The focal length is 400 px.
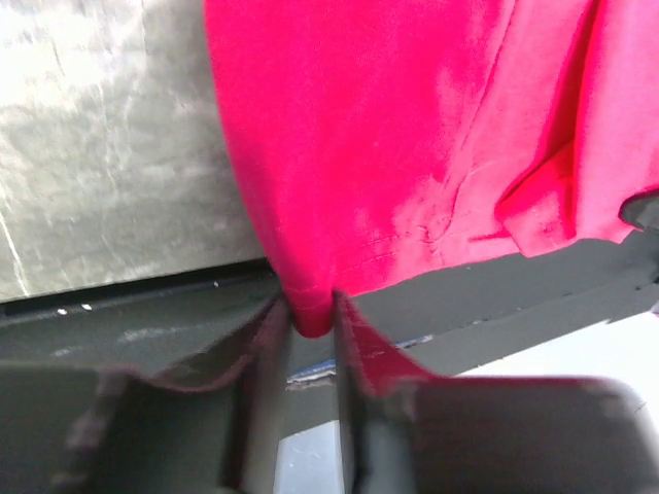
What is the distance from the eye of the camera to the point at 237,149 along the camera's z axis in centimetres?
11.1

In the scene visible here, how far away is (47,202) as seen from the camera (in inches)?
4.11

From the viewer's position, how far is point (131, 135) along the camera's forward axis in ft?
0.34

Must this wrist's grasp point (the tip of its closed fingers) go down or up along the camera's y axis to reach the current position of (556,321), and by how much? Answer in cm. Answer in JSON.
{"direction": "down", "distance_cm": 3.4}

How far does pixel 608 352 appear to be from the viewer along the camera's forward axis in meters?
0.40

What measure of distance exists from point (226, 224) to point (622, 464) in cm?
11.8

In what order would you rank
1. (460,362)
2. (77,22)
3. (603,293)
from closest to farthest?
(77,22)
(460,362)
(603,293)

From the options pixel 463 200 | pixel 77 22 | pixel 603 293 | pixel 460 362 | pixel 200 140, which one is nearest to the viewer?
pixel 77 22

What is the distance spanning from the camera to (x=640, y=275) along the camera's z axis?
11.92 inches

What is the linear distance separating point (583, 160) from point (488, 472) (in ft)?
0.54

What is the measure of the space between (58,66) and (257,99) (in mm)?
44

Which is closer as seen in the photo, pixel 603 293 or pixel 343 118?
pixel 343 118

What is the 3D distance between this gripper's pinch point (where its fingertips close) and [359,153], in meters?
0.06

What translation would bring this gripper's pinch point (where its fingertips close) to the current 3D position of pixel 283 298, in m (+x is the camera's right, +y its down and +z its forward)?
(-0.008, -0.002, -0.019)

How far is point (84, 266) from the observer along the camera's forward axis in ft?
0.39

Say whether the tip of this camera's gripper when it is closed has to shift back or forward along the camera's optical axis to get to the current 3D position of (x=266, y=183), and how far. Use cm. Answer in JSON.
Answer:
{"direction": "back", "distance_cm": 3.5}

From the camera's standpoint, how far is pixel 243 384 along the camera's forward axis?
66mm

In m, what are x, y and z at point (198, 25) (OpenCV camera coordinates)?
(-0.031, -0.053, 0.094)

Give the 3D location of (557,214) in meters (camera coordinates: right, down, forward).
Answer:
(0.098, -0.015, 0.171)

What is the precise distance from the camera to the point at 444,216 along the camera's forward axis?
0.533 feet

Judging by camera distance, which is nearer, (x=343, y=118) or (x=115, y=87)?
(x=115, y=87)

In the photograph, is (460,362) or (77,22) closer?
(77,22)

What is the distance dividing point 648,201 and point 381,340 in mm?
186

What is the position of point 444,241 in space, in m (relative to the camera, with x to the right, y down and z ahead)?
(0.049, -0.004, 0.170)

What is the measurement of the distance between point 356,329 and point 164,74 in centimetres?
7.9

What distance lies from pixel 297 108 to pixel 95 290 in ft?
0.28

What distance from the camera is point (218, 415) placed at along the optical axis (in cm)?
5.1
